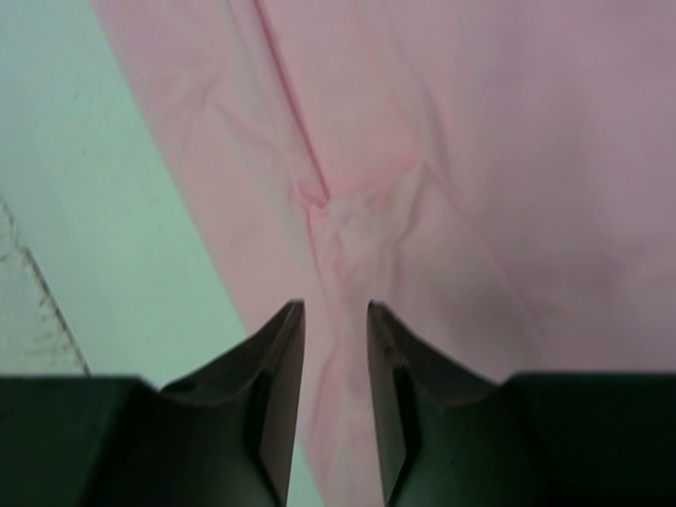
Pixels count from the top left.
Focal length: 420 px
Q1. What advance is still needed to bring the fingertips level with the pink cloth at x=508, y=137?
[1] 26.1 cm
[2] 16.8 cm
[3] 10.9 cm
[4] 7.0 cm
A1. [4] 7.0 cm

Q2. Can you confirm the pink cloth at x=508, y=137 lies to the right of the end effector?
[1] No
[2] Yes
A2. [2] Yes

